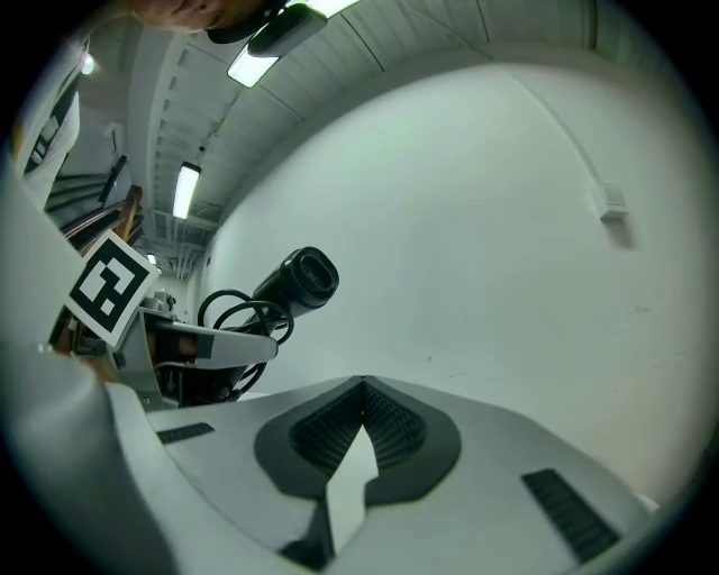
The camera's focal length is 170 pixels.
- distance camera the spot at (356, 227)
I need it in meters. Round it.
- 0.57 m
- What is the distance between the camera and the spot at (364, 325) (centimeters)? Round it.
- 51 cm
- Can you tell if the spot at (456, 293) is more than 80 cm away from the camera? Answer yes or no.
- no
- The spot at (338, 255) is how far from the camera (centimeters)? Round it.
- 60 cm
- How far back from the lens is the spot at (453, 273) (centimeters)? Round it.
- 39 cm
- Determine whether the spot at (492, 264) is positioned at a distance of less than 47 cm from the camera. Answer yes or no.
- yes
